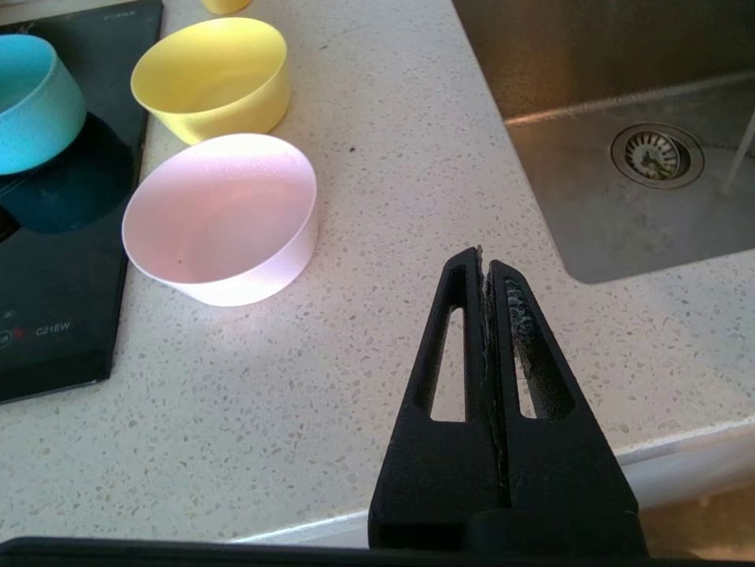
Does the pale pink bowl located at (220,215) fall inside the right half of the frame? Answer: no
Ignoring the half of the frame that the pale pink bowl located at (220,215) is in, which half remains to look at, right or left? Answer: right
